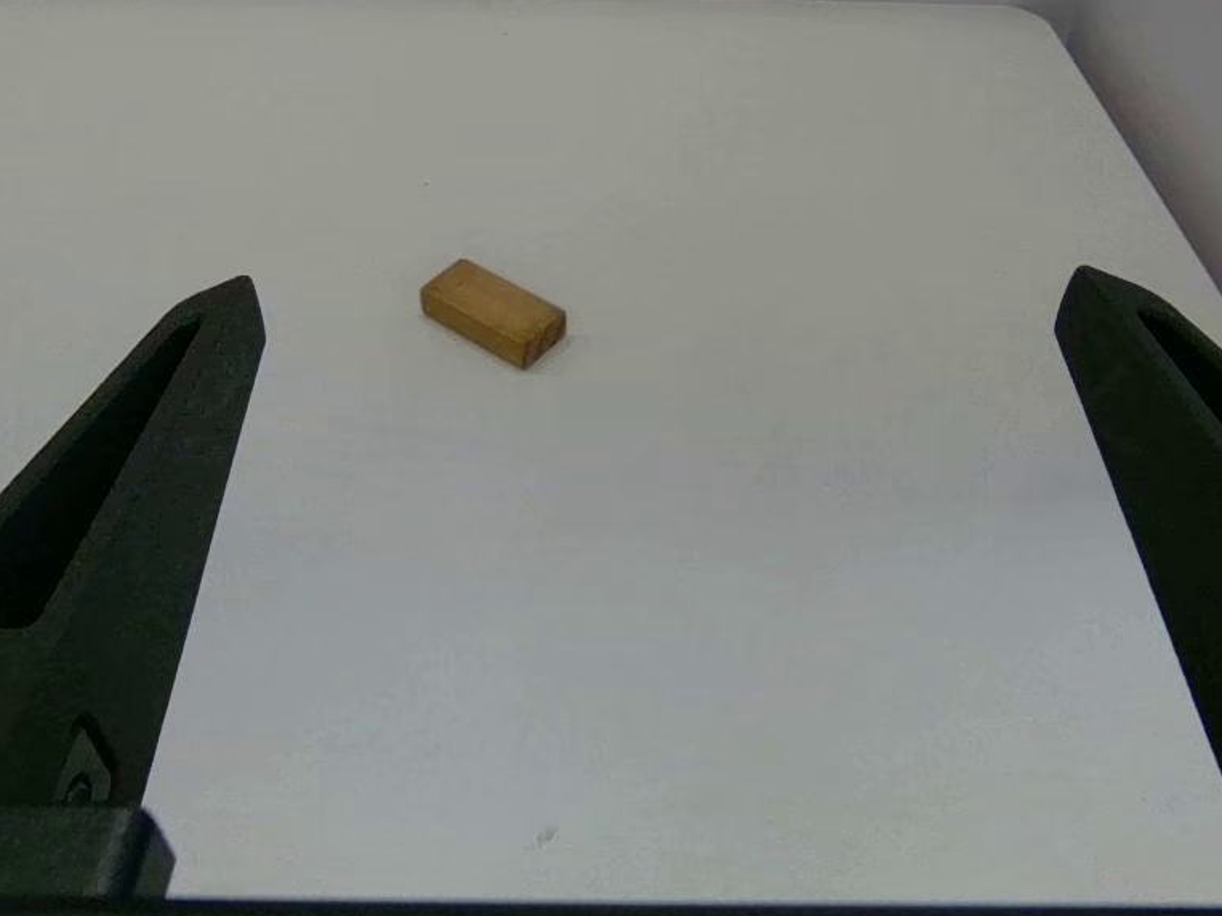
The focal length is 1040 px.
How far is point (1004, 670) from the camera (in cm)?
32.9
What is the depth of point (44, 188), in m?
0.53
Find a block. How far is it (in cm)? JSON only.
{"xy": [476, 300], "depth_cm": 43.6}
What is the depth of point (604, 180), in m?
0.54
